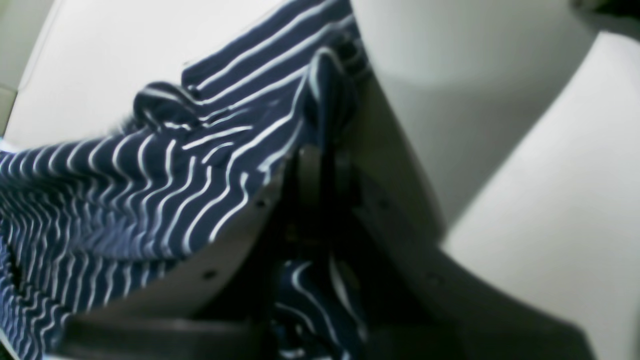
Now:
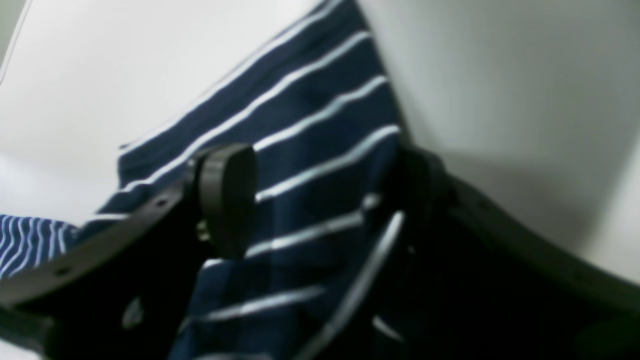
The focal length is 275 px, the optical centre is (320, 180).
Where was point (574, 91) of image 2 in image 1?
[446, 156]
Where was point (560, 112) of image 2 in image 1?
[438, 167]
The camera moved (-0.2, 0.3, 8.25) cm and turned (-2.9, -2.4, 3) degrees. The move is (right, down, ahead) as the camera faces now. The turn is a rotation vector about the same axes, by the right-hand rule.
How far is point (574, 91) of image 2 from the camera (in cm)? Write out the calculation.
Same point in image 1: (446, 156)
Lens distortion: small
Without the rotation = (446, 156) rotated by (2.9, 2.4, -3) degrees = (459, 134)
Parallax in x = 459 − 574 = -115 px
Pixels from centre = 459 − 320 = 139 px
Depth = (focal length × move right − pixels from centre × move ahead) ÷ parallax = (275 × (-0.2) − 139 × 8.25) ÷ (-115) = (-55 − 1146.75) ÷ (-115) = -1201.75 ÷ (-115) = 10.4 cm
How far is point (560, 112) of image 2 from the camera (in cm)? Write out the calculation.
Same point in image 1: (438, 167)
Lens distortion: small
Without the rotation = (438, 167) rotated by (2.9, 2.4, -3) degrees = (451, 146)
Parallax in x = 451 − 560 = -109 px
Pixels from centre = 451 − 320 = 131 px
Depth = (focal length × move right − pixels from centre × move ahead) ÷ parallax = (275 × (-0.2) − 131 × 8.25) ÷ (-109) = (-55 − 1080.75) ÷ (-109) = -1135.75 ÷ (-109) = 10.4 cm
